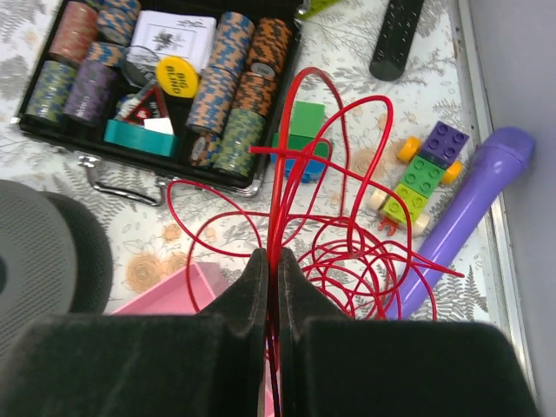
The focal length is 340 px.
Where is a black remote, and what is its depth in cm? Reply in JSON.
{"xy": [395, 39], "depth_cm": 36.6}
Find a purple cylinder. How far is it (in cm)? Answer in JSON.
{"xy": [469, 209], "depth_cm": 33.7}
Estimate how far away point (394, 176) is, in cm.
37.8
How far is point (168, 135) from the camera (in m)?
0.373
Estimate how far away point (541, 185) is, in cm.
33.3
